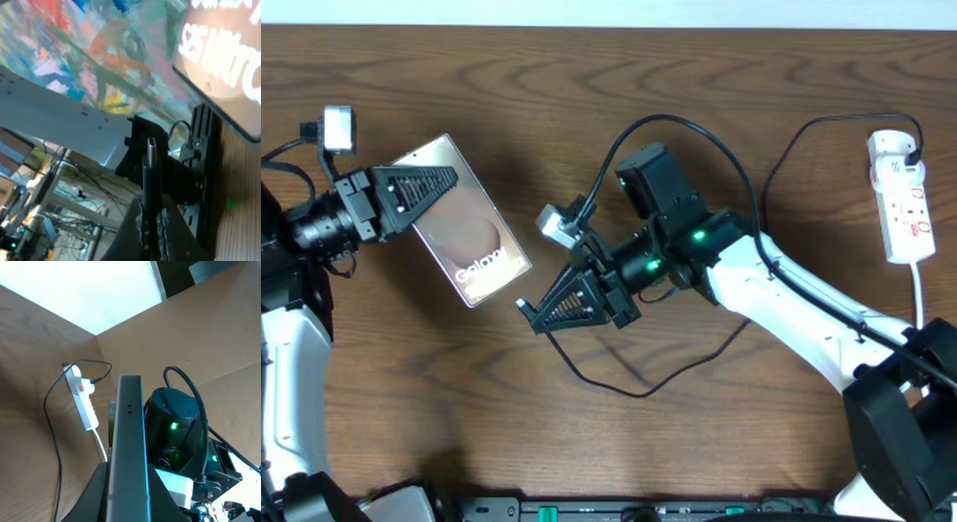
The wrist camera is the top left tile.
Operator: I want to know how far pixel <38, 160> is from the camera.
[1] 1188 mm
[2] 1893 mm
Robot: 2
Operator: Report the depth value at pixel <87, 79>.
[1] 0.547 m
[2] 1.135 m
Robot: 2
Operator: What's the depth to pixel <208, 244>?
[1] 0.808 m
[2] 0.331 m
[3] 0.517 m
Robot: 2
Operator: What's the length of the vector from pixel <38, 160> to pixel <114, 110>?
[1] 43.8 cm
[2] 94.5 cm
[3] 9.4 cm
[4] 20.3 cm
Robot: 2
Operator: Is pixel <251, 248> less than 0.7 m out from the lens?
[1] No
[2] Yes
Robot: 2
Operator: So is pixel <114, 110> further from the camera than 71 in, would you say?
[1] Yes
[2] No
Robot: 2
